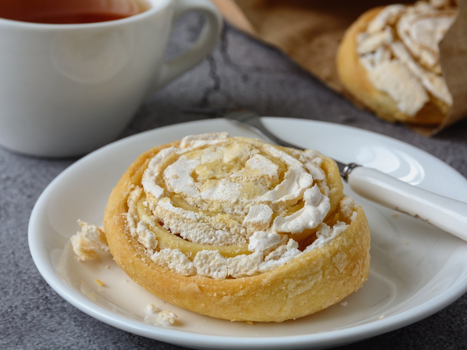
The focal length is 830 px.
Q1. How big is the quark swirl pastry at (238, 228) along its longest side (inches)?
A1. 3.8

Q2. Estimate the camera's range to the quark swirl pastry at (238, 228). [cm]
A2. 30.0

